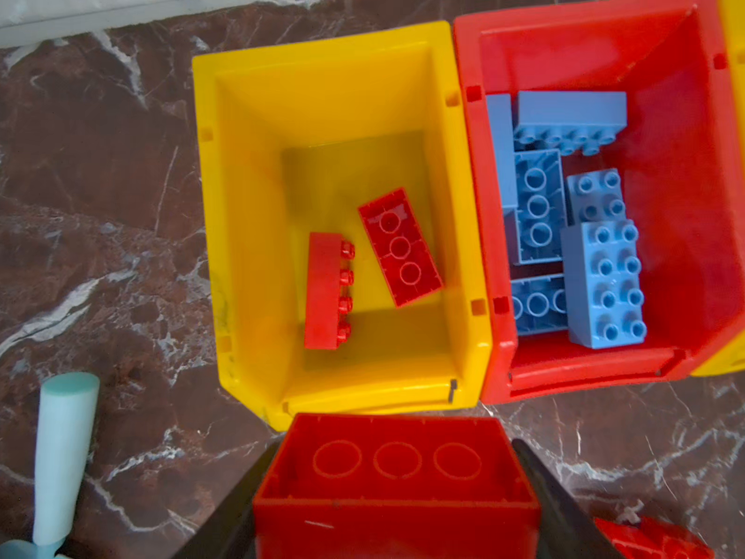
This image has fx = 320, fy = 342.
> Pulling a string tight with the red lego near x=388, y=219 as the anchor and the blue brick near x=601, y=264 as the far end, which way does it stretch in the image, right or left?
Right.
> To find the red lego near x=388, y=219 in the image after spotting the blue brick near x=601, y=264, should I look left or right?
Left.
